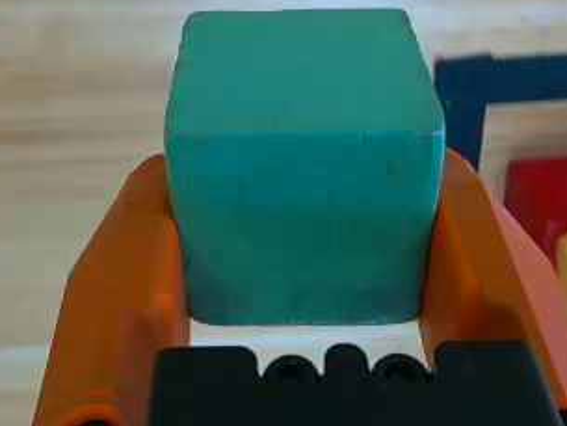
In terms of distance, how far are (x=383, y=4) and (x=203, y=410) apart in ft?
0.639

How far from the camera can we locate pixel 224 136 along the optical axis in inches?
3.99

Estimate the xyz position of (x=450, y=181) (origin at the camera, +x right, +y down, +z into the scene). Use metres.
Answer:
(0.026, -0.005, 0.116)

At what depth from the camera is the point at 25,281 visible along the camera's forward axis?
0.303m

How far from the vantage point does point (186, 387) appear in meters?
0.076

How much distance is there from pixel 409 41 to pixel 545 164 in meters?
0.181

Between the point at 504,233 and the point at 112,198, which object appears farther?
the point at 112,198

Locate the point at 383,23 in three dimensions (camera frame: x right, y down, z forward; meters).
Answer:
(0.017, -0.033, 0.125)

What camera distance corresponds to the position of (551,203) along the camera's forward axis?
26.5 cm

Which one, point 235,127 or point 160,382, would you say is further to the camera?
point 235,127

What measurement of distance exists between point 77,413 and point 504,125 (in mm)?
223

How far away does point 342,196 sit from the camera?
0.107m

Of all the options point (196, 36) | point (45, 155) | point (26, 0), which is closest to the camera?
point (196, 36)

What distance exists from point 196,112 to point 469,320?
4.8 centimetres

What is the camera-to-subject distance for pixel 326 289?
118 millimetres

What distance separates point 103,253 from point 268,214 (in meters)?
0.025

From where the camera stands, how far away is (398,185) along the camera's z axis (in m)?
0.106

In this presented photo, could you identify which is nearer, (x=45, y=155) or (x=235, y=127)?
(x=235, y=127)

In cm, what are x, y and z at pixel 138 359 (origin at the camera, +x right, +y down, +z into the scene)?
(-1.9, 1.9, 9.5)

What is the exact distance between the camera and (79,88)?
0.252m

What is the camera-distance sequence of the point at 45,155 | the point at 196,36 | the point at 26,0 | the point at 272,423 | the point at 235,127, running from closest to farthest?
the point at 272,423 → the point at 235,127 → the point at 196,36 → the point at 26,0 → the point at 45,155

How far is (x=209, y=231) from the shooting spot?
0.111m
